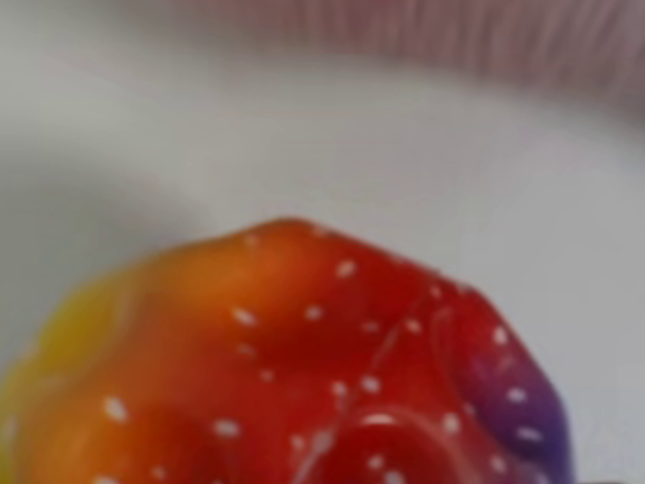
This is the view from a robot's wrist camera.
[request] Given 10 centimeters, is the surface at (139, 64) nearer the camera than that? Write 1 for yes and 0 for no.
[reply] 0
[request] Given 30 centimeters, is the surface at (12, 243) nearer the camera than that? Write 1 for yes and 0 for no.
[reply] 1
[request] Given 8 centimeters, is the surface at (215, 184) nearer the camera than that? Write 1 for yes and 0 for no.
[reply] 0
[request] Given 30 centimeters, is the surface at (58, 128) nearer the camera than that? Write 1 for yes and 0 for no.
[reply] 1
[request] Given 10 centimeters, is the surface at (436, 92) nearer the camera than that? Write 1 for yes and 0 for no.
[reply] 0
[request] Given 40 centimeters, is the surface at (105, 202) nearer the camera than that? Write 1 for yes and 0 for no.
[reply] 1
